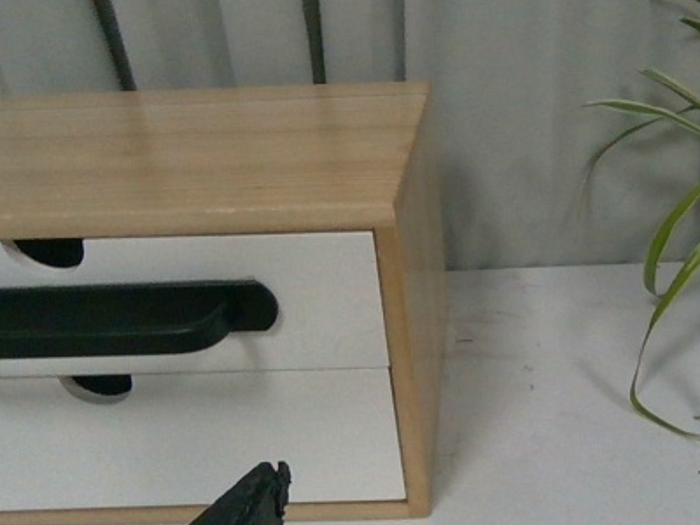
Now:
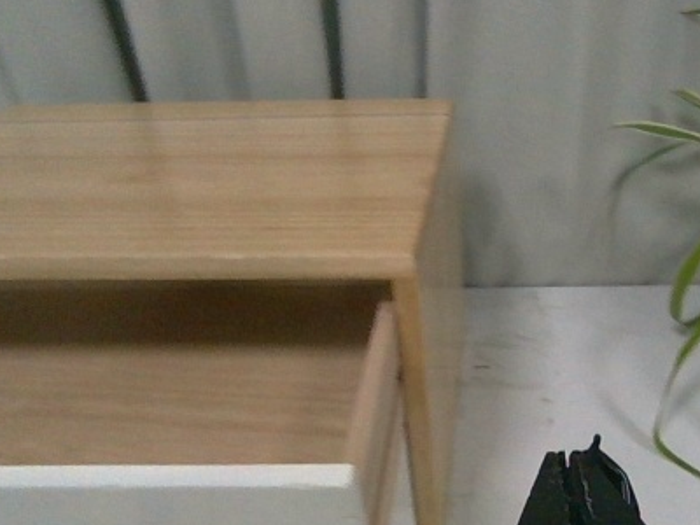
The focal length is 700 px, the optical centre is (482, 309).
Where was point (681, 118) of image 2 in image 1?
[649, 96]
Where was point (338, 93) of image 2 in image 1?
[321, 79]
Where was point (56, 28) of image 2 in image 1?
[46, 22]
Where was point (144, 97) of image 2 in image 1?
[132, 86]
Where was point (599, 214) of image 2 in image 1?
[574, 194]
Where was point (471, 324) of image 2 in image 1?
[454, 303]
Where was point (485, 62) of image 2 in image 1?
[460, 47]
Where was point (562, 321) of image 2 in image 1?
[542, 297]
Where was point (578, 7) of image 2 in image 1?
out of view
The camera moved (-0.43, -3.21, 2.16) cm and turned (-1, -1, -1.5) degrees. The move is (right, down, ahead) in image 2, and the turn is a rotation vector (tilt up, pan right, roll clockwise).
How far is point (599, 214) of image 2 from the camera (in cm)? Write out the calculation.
Same point in image 1: (574, 194)
Lens distortion: small
Corrected for the turn = (574, 194) rotated by (1, 1, 1.5) degrees = (590, 184)
Disparity in y = 184 - 214 = -30 px
Pixels from centre = 184 - 309 = -125 px
Depth = (focal length * move down - pixels from centre * move ahead) / disparity = (700 * (-3.21) - (-125) * 2.16) / (-30) = (-2247 - (-270)) / (-30) = -1977 / (-30) = 65.9 cm
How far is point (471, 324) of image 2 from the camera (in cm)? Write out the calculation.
Same point in image 1: (454, 303)
Lens distortion: small
Corrected for the turn = (454, 303) rotated by (1, 1, 1.5) degrees = (467, 290)
Disparity in y = 290 - 324 = -34 px
Pixels from centre = 290 - 309 = -19 px
Depth = (focal length * move down - pixels from centre * move ahead) / disparity = (700 * (-3.21) - (-19) * 2.16) / (-34) = (-2247 - (-41.04)) / (-34) = -2205.96 / (-34) = 64.9 cm
